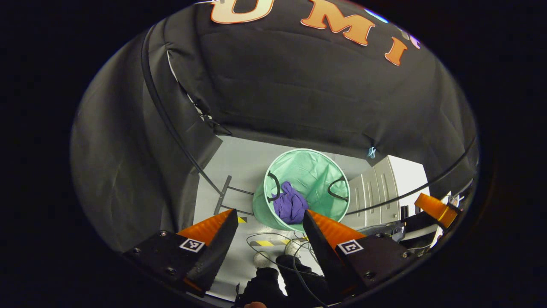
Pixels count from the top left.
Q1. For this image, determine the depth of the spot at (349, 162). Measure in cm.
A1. Maybe 111.7 centimetres.

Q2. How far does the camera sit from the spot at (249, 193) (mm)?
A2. Approximately 867 millimetres.

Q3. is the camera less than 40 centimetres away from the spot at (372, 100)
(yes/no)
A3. no

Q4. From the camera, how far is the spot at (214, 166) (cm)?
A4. About 95.3 centimetres from the camera.

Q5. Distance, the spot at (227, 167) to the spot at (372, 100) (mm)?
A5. approx 1139 millimetres

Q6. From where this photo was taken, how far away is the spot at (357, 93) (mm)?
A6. About 617 millimetres.

